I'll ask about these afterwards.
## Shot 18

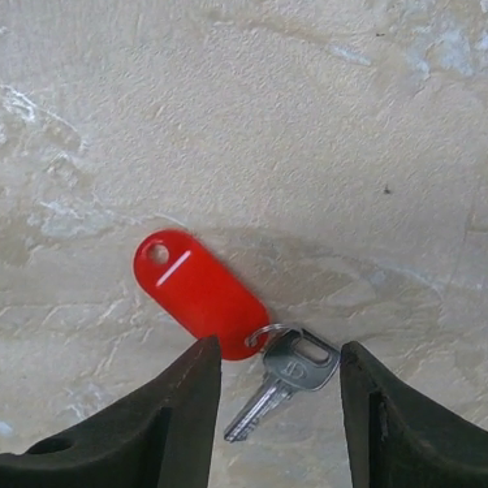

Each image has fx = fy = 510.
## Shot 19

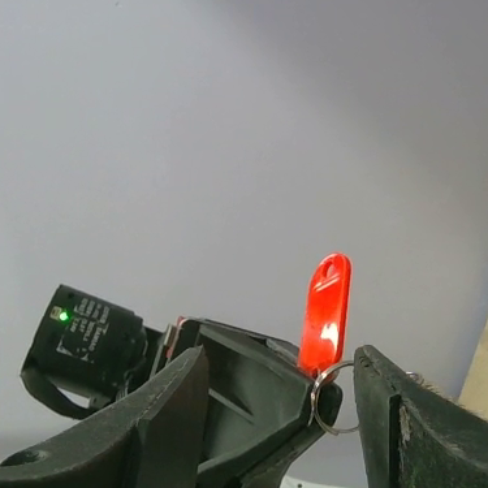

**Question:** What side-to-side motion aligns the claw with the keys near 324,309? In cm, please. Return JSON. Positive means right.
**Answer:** {"right_cm": 1.5}

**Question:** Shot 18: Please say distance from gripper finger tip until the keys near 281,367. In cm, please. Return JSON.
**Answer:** {"result_cm": 2.0}

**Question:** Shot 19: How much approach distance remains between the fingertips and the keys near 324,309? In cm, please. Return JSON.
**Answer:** {"result_cm": 2.3}

